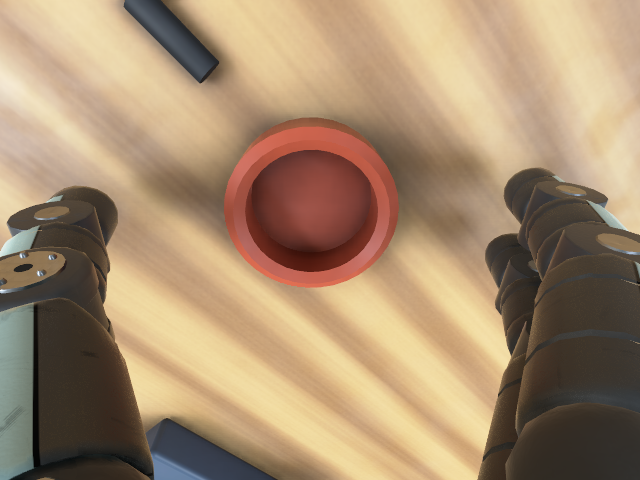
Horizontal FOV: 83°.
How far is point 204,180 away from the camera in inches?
6.75

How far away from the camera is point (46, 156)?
0.539ft

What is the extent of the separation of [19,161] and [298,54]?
0.136 metres

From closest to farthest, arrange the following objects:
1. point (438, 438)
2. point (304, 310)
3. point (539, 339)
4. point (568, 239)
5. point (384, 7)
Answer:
point (539, 339) → point (568, 239) → point (384, 7) → point (304, 310) → point (438, 438)

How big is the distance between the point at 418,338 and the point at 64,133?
0.214 m

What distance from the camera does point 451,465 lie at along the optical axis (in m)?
0.284

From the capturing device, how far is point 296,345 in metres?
0.221

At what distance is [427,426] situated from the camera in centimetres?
26.1

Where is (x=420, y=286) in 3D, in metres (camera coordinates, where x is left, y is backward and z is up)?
(-0.057, -0.204, -0.026)

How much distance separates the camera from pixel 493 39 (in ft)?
0.484

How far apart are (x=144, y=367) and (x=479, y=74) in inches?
9.62

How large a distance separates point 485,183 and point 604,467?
0.507 ft

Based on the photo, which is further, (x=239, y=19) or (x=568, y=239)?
(x=239, y=19)

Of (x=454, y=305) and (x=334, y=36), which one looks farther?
(x=454, y=305)

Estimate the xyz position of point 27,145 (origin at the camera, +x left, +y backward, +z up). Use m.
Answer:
(0.131, -0.162, 0.042)

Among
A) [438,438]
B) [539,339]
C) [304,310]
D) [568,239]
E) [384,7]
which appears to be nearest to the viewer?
[539,339]

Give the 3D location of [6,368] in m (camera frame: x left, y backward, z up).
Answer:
(0.053, -0.061, -0.022)

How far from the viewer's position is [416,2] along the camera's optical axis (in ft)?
0.462

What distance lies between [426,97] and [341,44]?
4.3 cm

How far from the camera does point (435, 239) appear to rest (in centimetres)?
19.0

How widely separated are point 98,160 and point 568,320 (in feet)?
0.607

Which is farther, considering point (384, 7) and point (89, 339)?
point (384, 7)

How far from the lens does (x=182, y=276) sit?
196 mm
